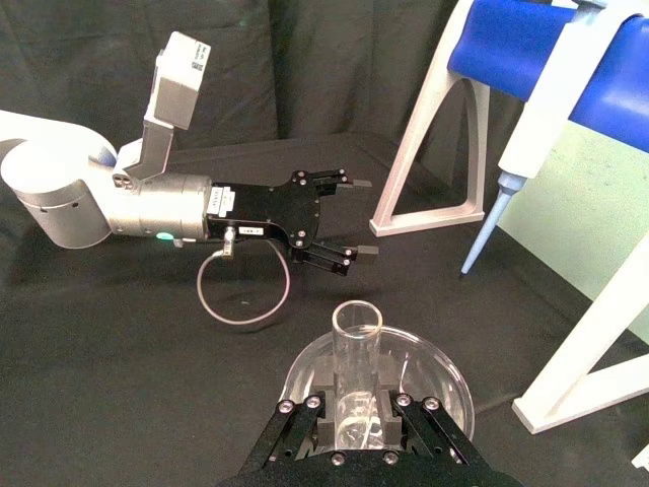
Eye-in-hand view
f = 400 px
The spot at pixel <505, 102> has a depth from the camera of 30.3 inches.
The spot at pixel <147, 86> has a depth from the camera of 26.2 inches.
The spot at pixel <492, 15> has a depth from the camera of 14.4 inches.
The spot at pixel <407, 85> has a depth from the camera of 30.4 inches.
